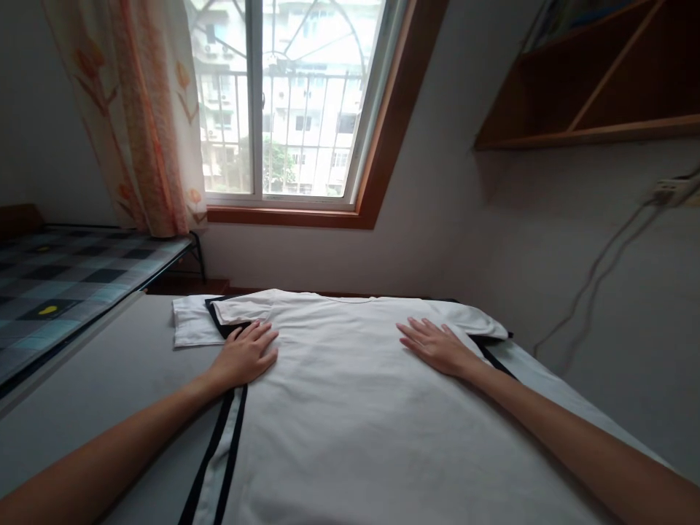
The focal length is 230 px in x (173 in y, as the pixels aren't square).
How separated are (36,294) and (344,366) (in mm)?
929

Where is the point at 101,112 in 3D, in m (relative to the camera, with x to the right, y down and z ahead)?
(-0.896, -0.740, 0.638)

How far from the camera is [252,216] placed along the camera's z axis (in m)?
1.11

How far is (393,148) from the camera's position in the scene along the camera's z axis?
108.4 centimetres

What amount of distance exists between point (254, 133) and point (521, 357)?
4.284 feet

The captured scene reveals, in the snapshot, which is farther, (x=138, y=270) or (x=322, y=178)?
(x=322, y=178)

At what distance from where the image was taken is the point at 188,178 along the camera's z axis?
918mm

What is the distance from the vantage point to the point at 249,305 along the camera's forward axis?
47.9cm

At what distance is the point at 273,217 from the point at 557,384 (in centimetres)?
113.0

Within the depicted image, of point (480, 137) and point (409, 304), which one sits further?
point (480, 137)

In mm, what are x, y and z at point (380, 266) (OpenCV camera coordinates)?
(157, 30, 1405)

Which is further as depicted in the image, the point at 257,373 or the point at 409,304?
the point at 409,304

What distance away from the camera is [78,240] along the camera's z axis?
81.0 cm

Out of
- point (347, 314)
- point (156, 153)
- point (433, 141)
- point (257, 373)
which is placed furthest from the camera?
point (433, 141)

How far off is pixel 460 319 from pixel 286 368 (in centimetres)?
41.0

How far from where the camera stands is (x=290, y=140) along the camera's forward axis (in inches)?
244.91

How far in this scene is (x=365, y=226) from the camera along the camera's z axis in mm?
1278

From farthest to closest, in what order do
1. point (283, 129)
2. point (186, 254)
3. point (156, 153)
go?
point (283, 129) → point (186, 254) → point (156, 153)

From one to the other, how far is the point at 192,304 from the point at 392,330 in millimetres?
452

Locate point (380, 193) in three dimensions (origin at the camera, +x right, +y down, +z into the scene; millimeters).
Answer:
(129, -436, 1184)

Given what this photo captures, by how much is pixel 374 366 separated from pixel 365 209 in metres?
0.99

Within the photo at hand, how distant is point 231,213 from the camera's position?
3.510ft

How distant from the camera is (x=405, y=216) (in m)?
1.26
